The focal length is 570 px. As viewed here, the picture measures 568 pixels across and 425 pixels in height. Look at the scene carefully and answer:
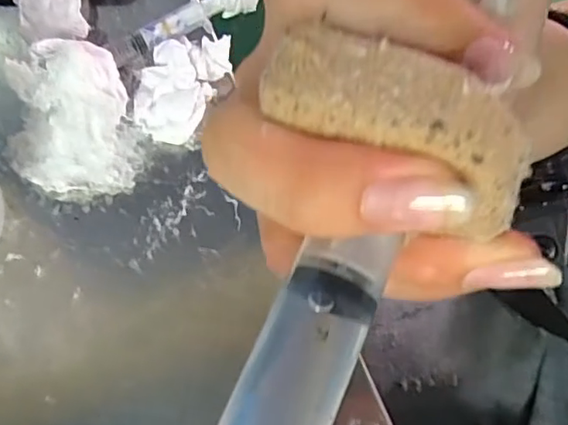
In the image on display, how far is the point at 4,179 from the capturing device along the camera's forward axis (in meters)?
0.34

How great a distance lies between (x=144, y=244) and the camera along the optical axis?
32.5cm

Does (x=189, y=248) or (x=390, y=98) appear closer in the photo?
(x=390, y=98)

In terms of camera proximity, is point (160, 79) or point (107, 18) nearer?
point (160, 79)

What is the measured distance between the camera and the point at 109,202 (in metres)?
0.34

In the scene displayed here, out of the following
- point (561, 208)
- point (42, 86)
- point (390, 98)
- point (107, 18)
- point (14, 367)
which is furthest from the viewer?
point (107, 18)

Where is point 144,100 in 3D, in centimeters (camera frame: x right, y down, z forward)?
(-8.8, -7.0, 35.1)

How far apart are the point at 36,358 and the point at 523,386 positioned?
315mm

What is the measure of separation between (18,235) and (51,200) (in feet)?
0.09

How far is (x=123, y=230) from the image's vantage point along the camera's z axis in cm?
32.8

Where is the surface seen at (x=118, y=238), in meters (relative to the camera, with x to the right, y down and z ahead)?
(-0.097, 0.015, 0.326)

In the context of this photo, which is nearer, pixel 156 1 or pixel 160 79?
pixel 160 79

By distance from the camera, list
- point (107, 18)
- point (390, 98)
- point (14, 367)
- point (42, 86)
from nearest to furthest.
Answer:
point (390, 98) → point (14, 367) → point (42, 86) → point (107, 18)

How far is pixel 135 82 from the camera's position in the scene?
0.36m

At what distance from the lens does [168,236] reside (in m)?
0.33

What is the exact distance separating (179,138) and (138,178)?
0.118 ft

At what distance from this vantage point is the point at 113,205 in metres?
0.34

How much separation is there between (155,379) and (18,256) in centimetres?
10.8

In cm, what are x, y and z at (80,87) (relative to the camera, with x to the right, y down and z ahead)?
(-11.7, -7.2, 31.8)

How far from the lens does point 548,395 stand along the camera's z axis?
15.79 inches

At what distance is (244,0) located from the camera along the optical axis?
1.223 ft

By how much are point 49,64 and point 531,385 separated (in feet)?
1.23
